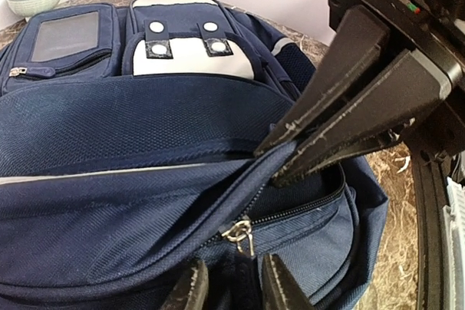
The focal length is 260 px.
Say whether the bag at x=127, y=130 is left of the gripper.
Yes

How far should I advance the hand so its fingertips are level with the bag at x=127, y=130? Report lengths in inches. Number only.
2.4

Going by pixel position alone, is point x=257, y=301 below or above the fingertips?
Below

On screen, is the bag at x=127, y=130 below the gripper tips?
No

